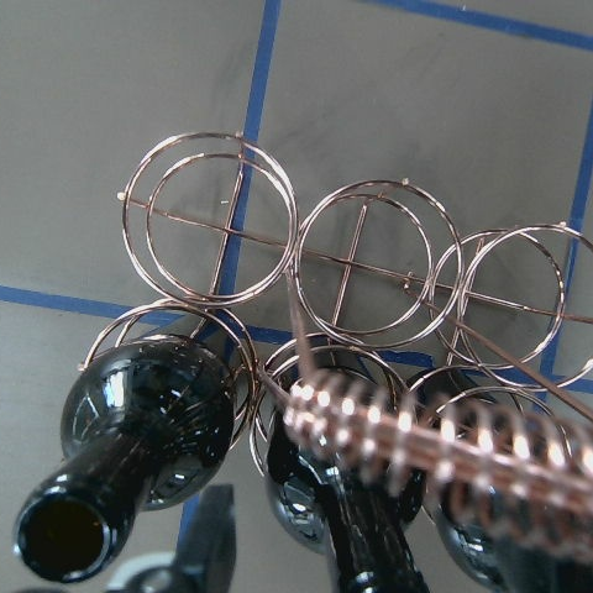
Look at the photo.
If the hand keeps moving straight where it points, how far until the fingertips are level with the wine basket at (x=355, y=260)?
24.4 cm or so.
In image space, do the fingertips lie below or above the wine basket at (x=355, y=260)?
The fingertips appear below the wine basket at (x=355, y=260) in the photo.
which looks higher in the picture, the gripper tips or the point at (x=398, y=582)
In the picture, the gripper tips appear higher than the point at (x=398, y=582).
